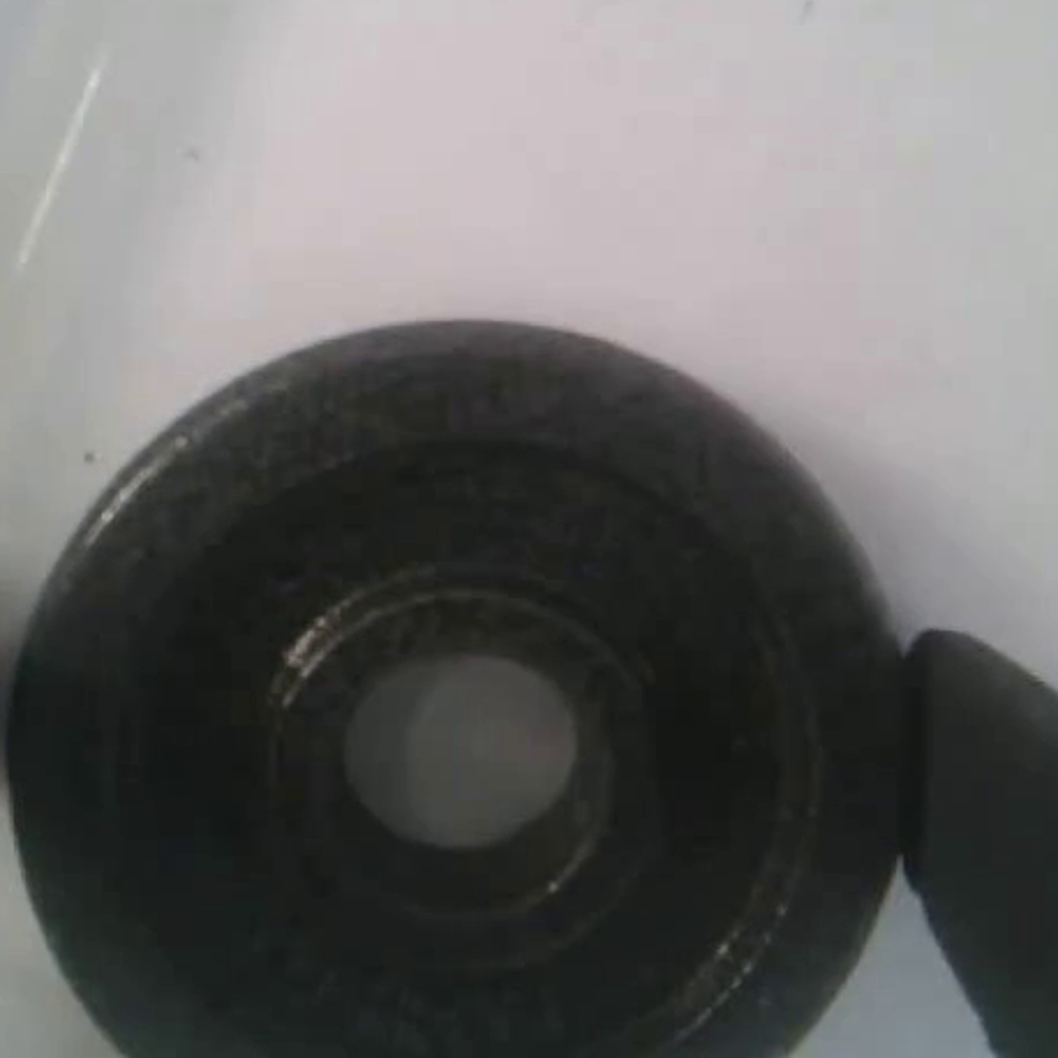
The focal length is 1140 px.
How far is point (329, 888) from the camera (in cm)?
10.3
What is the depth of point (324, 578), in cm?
10.1
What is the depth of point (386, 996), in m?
0.10
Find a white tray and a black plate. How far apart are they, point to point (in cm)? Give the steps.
White tray: at (638, 181), depth ≈ 10.7 cm
Black plate: at (453, 738), depth ≈ 11.0 cm
Gap in the image plane ≈ 5.6 cm
Depth gap = 11.0 - 10.7 = 0.3 cm
Distance = √(gap in the image plane² + depth gap²) = √(5.6² + 0.3²) = 5.6 cm
